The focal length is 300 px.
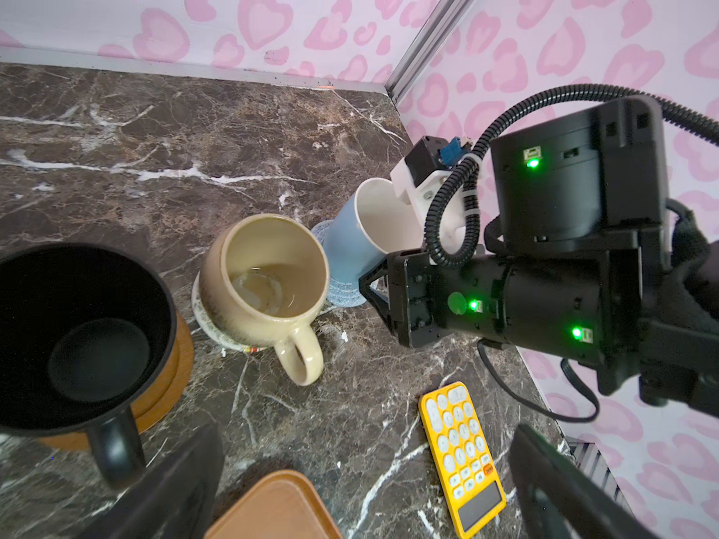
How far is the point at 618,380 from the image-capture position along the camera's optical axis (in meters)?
0.13

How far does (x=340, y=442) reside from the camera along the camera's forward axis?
30.7 cm

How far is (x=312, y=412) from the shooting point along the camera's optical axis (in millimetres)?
303

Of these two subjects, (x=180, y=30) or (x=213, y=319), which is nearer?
(x=213, y=319)

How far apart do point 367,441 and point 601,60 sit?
53.8cm

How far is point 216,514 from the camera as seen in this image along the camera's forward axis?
240 mm

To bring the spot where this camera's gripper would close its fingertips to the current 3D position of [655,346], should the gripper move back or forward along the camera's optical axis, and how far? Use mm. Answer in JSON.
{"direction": "forward", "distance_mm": 23}

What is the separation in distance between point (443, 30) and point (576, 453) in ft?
2.38

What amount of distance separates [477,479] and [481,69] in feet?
1.88

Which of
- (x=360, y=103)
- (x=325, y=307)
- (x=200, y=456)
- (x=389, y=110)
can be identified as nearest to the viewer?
(x=200, y=456)

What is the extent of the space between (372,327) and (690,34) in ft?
1.57

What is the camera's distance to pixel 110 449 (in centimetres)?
15.6

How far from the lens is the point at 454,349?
432 millimetres

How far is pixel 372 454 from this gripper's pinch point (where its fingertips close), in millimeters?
261

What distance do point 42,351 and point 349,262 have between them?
0.23 metres

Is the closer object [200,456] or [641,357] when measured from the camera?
[200,456]

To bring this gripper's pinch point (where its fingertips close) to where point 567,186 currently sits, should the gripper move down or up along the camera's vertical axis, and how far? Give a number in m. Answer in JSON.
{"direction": "up", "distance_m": 0.086}

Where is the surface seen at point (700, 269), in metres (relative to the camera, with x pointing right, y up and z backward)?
(0.144, 0.000, -0.125)

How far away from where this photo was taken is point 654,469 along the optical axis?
0.47 m

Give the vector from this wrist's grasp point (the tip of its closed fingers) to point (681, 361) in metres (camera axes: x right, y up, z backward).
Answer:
(0.120, 0.018, -0.017)

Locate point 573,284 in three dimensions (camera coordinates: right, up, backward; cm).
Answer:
(10.8, -0.7, -15.1)

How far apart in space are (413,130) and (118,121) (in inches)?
19.83

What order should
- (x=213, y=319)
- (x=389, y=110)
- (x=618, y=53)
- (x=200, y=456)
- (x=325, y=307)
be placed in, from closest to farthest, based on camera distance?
1. (x=200, y=456)
2. (x=213, y=319)
3. (x=325, y=307)
4. (x=618, y=53)
5. (x=389, y=110)

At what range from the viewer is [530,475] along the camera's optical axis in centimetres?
8.3

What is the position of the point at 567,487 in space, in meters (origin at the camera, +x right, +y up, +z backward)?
(0.048, -0.047, -0.069)

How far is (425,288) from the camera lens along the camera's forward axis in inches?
8.79

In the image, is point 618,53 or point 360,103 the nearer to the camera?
point 618,53
